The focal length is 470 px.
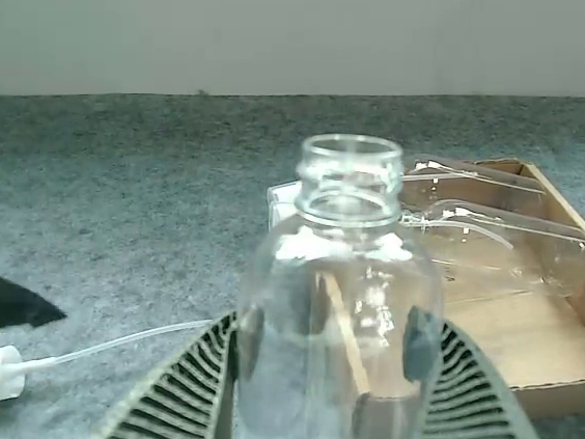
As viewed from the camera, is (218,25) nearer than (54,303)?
No

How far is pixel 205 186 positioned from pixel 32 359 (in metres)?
0.163

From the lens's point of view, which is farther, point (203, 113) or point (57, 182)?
point (203, 113)

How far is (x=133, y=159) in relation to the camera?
0.381m

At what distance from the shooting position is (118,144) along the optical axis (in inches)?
15.61

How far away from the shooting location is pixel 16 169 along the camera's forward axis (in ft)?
1.203

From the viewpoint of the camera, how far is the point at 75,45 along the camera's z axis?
429 millimetres

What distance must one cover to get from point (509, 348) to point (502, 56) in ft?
1.046

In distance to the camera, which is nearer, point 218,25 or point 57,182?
point 57,182

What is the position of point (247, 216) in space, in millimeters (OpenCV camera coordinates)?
(-32, -2, 333)

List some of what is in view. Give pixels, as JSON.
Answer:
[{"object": "clear bottle", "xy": [335, 258]}]

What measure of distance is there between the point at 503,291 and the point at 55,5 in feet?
1.360

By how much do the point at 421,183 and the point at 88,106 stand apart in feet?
1.069

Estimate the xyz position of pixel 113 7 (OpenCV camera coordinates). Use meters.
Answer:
(-0.151, -0.179, 0.409)

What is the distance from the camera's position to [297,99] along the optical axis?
467 mm

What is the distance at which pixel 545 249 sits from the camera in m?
0.258

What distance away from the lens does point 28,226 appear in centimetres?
31.7

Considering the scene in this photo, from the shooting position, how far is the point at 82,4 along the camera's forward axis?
16.02 inches
